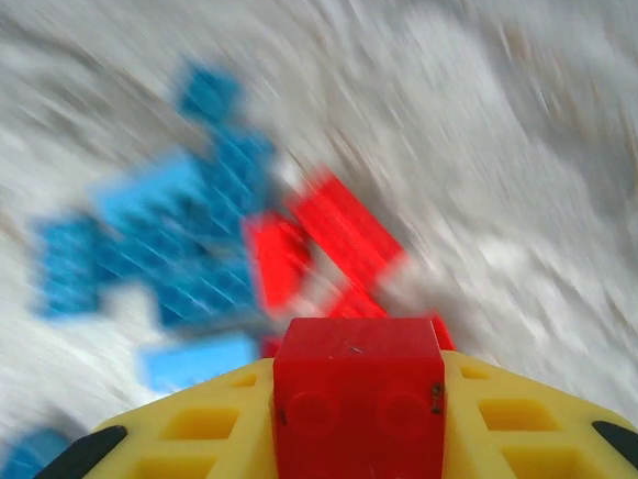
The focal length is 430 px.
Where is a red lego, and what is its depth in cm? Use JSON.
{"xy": [359, 382], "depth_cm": 7.4}
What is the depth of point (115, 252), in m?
0.25
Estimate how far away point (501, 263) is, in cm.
22.9
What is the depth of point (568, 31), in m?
0.24
